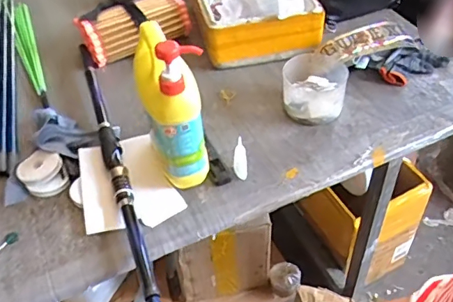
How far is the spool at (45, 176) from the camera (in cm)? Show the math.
Opposite edges: (15, 174), (68, 174)
True size: about 8.3 cm
Size in the image = 68 - 15 = 53 px
Focal length: about 470 px
Depth = focal length * true size / size in the image = 470 * 8.3 / 53 = 73.6 cm
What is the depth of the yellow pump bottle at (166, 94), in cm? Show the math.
Opposite edges: (157, 22), (167, 178)
True size: about 22.6 cm
Size in the image = sqrt((167 - 157)^2 + (178 - 22)^2) = 156 px
Depth = focal length * true size / size in the image = 470 * 22.6 / 156 = 68.1 cm
